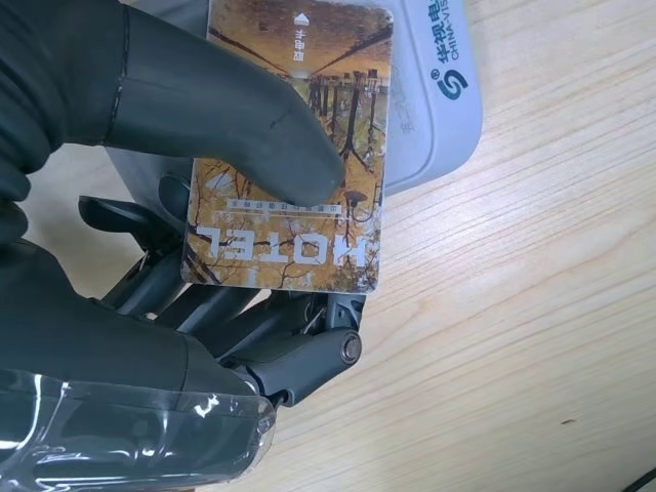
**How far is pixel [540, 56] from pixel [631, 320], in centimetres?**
approximately 13.6 centimeters

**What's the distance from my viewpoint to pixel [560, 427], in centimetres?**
approximately 23.8 centimeters

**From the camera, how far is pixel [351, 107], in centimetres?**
approximately 12.7 centimeters

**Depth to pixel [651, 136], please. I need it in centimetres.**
approximately 18.2 centimeters

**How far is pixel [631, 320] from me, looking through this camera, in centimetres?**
approximately 21.4 centimeters

